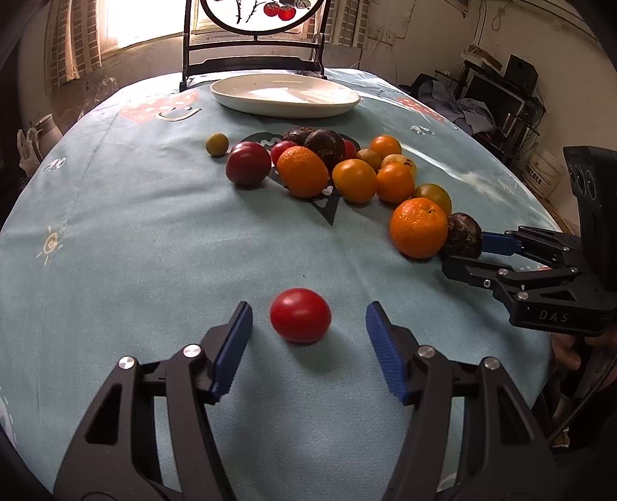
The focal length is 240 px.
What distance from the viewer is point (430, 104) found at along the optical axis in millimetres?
965

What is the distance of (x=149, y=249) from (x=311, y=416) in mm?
147

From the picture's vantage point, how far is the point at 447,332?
5.09 inches

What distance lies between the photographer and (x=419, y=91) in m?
0.974

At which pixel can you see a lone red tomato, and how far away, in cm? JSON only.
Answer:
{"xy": [300, 315], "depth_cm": 10.8}

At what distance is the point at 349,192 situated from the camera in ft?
0.623

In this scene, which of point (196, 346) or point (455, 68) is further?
point (455, 68)

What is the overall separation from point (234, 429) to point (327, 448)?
0.044m

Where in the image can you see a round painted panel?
[262, 14]

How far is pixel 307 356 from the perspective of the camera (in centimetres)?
11.5

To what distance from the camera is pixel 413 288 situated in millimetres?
152

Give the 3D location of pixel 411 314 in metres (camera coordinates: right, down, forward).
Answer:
(0.066, 0.045, 0.138)

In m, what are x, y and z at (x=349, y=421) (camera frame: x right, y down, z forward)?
(0.020, 0.086, 0.090)

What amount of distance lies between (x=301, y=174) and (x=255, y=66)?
0.506m

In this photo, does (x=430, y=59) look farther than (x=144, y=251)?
Yes

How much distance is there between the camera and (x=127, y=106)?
0.290 metres

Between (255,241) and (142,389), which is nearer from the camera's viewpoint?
(142,389)

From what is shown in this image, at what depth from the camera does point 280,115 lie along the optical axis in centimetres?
28.0

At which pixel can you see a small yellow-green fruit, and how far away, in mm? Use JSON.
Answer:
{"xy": [217, 143], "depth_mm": 214}

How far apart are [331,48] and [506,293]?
4.338 ft
